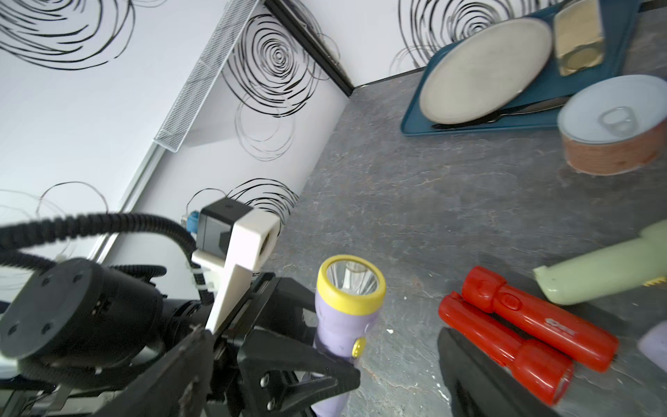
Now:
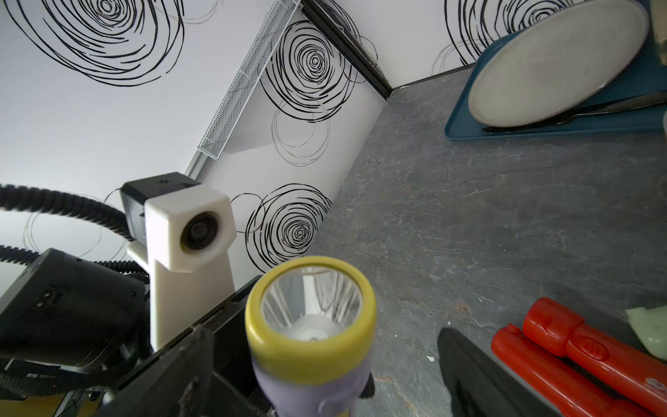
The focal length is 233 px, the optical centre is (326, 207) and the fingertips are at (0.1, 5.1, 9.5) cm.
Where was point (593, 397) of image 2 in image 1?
[511, 340]
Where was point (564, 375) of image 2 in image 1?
[492, 327]
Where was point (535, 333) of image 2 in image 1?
[471, 296]
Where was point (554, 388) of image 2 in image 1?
[484, 338]
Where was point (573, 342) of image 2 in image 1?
[497, 299]
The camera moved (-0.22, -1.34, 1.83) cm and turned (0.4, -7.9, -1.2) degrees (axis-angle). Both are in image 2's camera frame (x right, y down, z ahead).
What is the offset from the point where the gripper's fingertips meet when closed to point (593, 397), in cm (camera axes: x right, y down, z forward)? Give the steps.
Same point in image 1: (511, 340)
Lens distortion: small
Corrected for the turn = (511, 340) rotated by (-0.4, 7.9, 1.2) degrees = (568, 365)
Disparity in y = 365 - 397 = -32 px
Pixels from centre = 365 - 207 = 158 px
Depth = (focal length * move down - pixels from centre * move ahead) / disparity = (233 * (-1.34) - 158 * 1.83) / (-32) = (-312.22 - 289.14) / (-32) = -601.36 / (-32) = 18.8 cm
Right of the camera: about 21.6 cm
Down from the camera: about 14.3 cm
From the fingertips = (right, down, depth) - fingertips = (21.6, 14.3, 18.8) - (0.1, 5.1, 9.5) = (21.5, 9.2, 9.3) cm
Between the fingers? no
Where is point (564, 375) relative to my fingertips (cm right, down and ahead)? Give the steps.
Same point in image 1: (492, 327)
Lens distortion: small
Corrected for the turn = (492, 327) rotated by (-0.4, 7.9, 1.2) degrees = (544, 348)
Disparity in y = 348 - 375 = -27 px
Pixels from centre = 348 - 207 = 141 px
Depth = (focal length * move down - pixels from centre * move ahead) / disparity = (233 * (-1.34) - 141 * 1.83) / (-27) = (-312.22 - 258.03) / (-27) = -570.25 / (-27) = 21.1 cm
Right of the camera: about 21.6 cm
Down from the camera: about 14.2 cm
From the fingertips = (right, down, depth) - fingertips = (21.6, 14.2, 21.1) - (0.1, 5.1, 9.5) = (21.5, 9.1, 11.6) cm
Between the fingers? no
